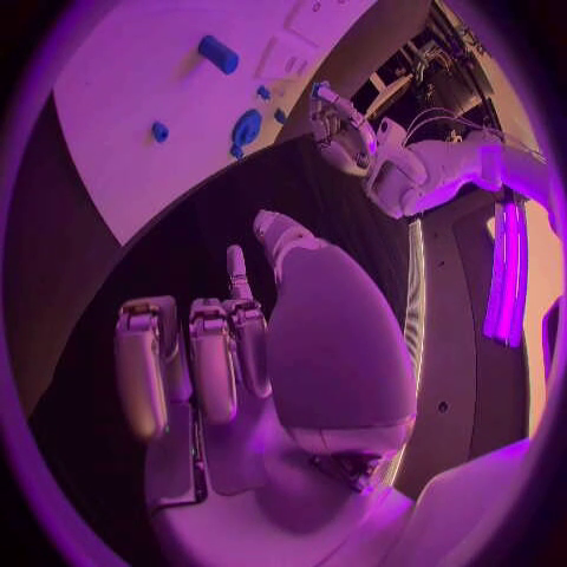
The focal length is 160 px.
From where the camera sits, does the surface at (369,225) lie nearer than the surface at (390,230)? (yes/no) Yes.
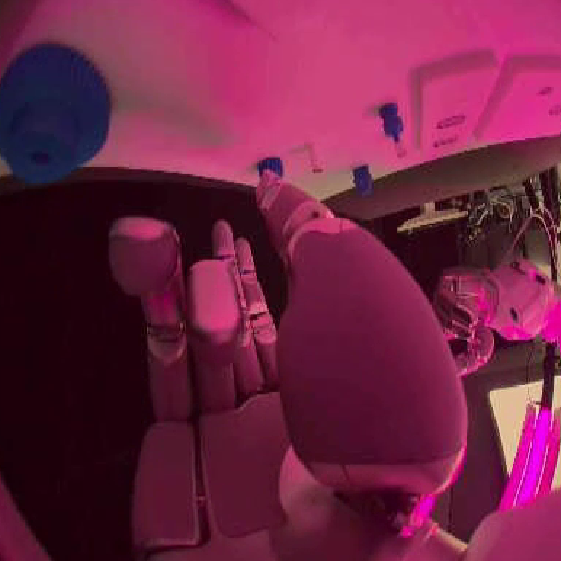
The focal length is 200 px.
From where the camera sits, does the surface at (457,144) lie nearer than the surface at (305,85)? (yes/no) No.
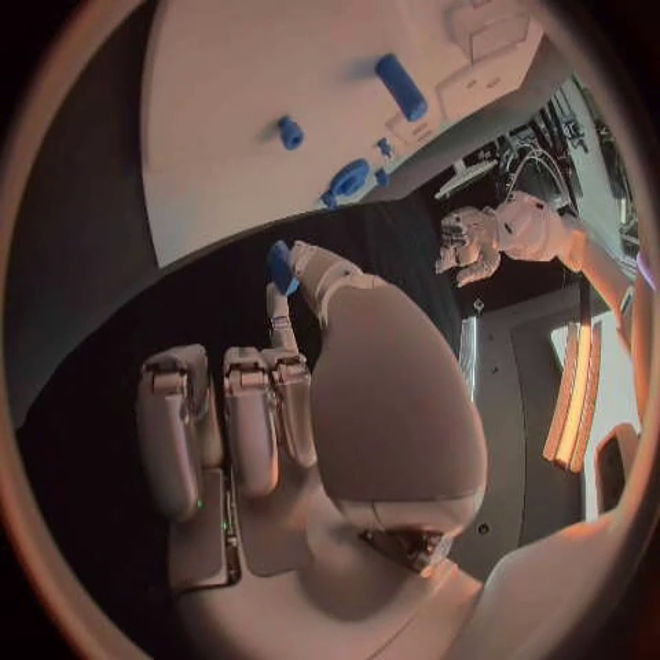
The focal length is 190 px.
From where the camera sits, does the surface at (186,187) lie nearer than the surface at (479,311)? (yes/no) Yes.
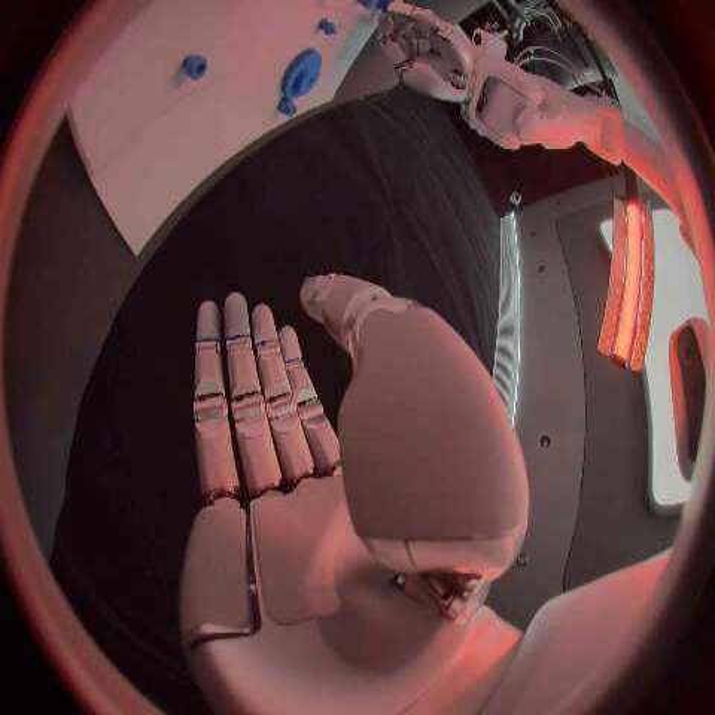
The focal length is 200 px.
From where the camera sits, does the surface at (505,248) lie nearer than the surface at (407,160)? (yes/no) No.
